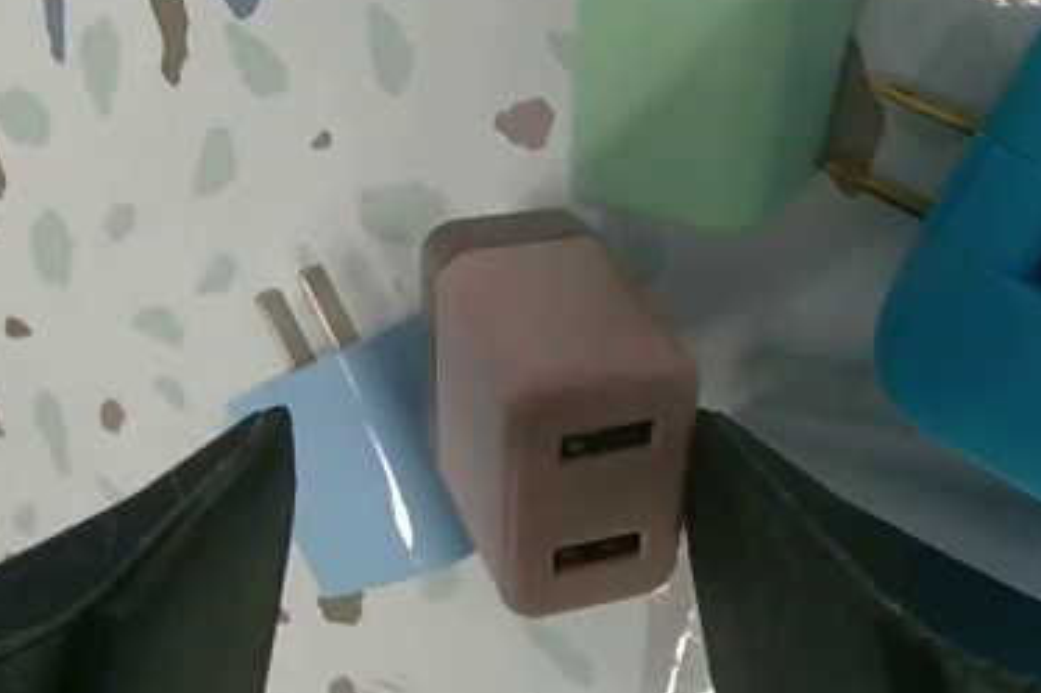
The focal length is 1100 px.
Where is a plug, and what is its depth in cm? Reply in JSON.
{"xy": [563, 396], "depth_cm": 12.6}
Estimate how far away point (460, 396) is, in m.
0.144
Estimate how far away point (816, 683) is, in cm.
8.6
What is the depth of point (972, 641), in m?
0.073
